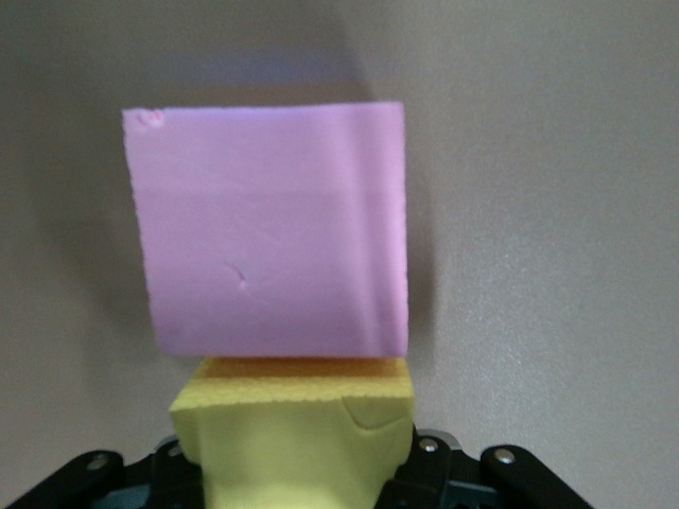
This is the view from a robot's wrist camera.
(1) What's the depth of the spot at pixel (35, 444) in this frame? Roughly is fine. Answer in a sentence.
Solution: The spot at pixel (35, 444) lies at roughly 18 centimetres from the camera.
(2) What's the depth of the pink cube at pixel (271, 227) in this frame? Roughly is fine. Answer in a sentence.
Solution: The pink cube at pixel (271, 227) lies at roughly 9 centimetres from the camera.
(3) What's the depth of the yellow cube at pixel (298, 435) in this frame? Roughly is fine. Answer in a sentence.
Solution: The yellow cube at pixel (298, 435) lies at roughly 10 centimetres from the camera.
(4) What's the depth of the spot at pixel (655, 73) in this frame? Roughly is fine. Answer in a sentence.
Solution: The spot at pixel (655, 73) lies at roughly 13 centimetres from the camera.
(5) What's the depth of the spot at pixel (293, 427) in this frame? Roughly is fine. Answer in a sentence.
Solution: The spot at pixel (293, 427) lies at roughly 10 centimetres from the camera.
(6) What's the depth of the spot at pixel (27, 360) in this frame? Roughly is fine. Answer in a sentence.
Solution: The spot at pixel (27, 360) lies at roughly 17 centimetres from the camera.
